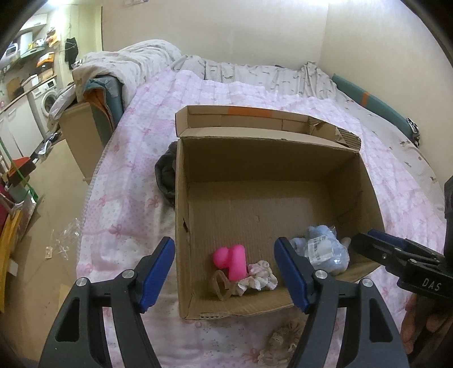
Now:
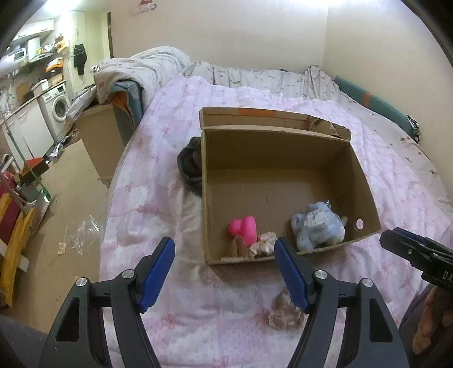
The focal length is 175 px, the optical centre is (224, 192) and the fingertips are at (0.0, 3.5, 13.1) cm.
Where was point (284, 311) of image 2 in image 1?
[274, 352]
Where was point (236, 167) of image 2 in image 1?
[223, 179]
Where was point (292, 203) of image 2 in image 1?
[288, 223]
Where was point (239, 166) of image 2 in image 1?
[226, 179]
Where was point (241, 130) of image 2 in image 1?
[230, 139]
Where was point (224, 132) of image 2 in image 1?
[204, 141]
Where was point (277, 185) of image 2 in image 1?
[271, 202]
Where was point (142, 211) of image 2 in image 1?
[115, 231]
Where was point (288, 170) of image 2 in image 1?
[285, 182]
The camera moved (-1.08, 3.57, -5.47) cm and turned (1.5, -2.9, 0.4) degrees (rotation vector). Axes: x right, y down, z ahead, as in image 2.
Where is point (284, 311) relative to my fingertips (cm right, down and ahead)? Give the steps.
Match in image 1: (274, 352)
Lens distortion: too large to triangulate
Depth ≈ 18.4 cm
Right of the camera ≈ 8.0 cm
Down from the camera ≈ 15.9 cm
Offset = (right, down, depth) − fingertips = (8.0, 15.9, 18.4) − (0.0, 3.5, 13.1) = (8.0, 12.4, 5.3) cm
Between the fingers? no
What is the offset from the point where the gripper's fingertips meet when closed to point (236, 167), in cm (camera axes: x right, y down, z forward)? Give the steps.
Match in image 1: (223, 179)
Lens distortion: small
With the camera's turn undone = (223, 179) rotated by (-1.5, 2.9, -0.4) degrees = (232, 184)
Parallax in y = 184 − 167 = 17 px
Pixels from centre = 184 − 192 = -8 px
Depth = (focal length × move down − pixels from centre × move ahead) ÷ parallax = (175 × 3.57 − (-8) × (-5.47)) ÷ 17 = (624.75 − 43.76) ÷ 17 = 580.99 ÷ 17 = 34.2 cm
Right of the camera ≈ 2.4 cm
Down from the camera ≈ -5.1 cm
Offset = (right, down, depth) − fingertips = (2.4, -5.1, 34.2) − (0.0, 3.5, 13.1) = (2.4, -8.6, 21.1) cm
Between the fingers? no
